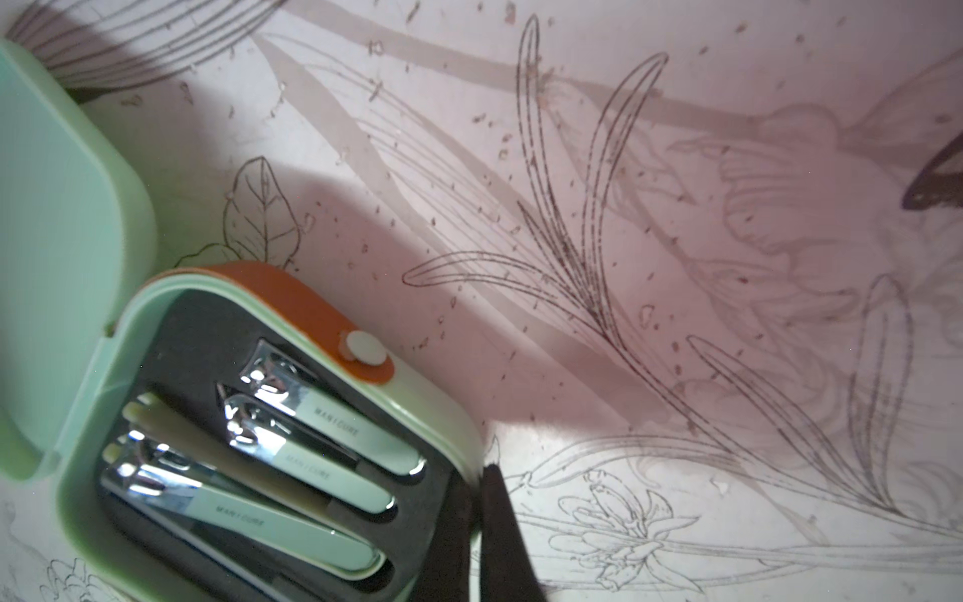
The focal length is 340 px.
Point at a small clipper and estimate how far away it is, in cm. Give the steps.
Location: (279, 381)
Edges: (250, 360), (406, 474)
Apparent size = sqrt((406 - 250)^2 + (474 - 360)^2) = 193 px
Physical size: about 5.2 cm
Depth = focal length * physical size / apparent size = 340 * 5.2 / 193 = 9.2 cm
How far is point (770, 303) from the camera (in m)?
0.085
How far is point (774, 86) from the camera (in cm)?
7.4
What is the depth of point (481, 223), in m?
0.096
